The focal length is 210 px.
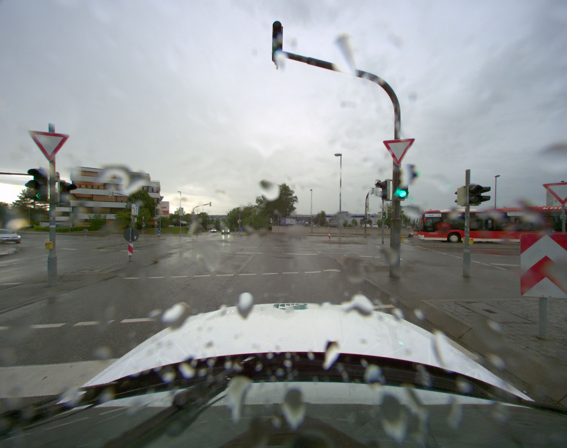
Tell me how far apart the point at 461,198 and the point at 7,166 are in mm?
12505

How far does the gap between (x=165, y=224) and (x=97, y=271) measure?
58.8 metres

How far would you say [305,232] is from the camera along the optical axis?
133ft

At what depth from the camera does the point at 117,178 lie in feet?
188

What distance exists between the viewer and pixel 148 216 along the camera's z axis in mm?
52322

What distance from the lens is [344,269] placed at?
7.15m

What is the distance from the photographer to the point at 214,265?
8.44 m

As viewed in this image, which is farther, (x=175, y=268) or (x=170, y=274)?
(x=175, y=268)

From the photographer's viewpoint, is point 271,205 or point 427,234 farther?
point 271,205

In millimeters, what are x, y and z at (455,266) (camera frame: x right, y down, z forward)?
(6406, 1631, 8091)

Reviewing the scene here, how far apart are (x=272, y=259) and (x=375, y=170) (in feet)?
18.2

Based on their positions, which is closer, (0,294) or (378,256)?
(0,294)

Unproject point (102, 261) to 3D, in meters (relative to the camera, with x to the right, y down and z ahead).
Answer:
(-8.79, 1.81, 10.07)

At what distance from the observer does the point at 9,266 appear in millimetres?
9100

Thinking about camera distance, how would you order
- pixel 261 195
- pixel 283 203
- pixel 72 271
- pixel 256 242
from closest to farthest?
pixel 72 271 < pixel 256 242 < pixel 283 203 < pixel 261 195

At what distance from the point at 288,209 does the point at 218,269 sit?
42.3 metres

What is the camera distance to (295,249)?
13.5 meters

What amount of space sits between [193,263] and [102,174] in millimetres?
66621

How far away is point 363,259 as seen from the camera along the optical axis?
338 inches

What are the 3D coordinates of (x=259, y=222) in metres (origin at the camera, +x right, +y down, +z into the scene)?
(-8.80, 0.03, 66.87)

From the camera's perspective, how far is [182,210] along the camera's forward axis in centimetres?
3893

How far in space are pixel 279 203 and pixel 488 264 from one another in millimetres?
47056

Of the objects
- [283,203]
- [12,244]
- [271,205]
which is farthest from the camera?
[271,205]
